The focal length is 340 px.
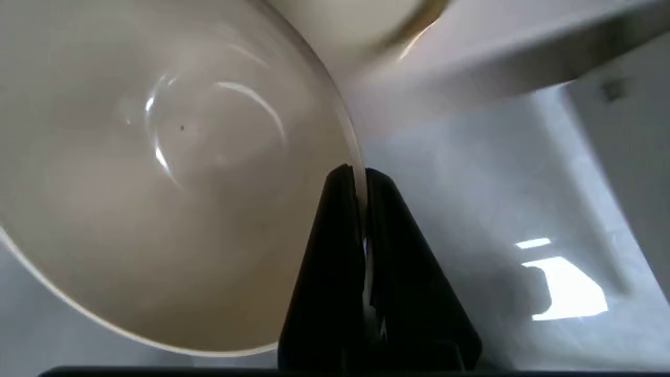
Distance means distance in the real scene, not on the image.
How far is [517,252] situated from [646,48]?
388 millimetres

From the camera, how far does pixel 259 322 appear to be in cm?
14.6

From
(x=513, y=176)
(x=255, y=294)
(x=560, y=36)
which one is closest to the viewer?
(x=255, y=294)

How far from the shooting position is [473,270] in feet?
1.963

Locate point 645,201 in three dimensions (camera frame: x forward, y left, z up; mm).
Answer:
(351, -320, -15)

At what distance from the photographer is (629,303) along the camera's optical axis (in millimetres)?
537

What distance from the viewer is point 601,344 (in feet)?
1.825

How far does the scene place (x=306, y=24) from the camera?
0.485 m

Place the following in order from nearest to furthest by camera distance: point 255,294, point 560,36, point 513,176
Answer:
1. point 255,294
2. point 560,36
3. point 513,176

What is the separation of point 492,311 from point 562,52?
423mm

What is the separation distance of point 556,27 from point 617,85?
0.135 m

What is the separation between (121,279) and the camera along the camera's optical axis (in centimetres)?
15.9

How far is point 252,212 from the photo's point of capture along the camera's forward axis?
17.2cm

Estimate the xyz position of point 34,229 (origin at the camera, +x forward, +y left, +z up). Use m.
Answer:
(0.149, 0.131, -0.019)

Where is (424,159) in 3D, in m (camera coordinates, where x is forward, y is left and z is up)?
(0.603, -0.159, 0.049)

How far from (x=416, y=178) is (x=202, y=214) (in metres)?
0.485

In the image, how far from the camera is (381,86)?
478mm

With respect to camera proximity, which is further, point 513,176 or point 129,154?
point 513,176

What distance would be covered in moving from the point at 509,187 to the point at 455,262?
0.512 ft

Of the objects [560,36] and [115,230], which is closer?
[115,230]

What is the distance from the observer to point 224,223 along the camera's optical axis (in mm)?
174

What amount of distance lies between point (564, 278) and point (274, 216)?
22.87 inches

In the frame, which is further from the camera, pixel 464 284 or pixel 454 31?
pixel 464 284
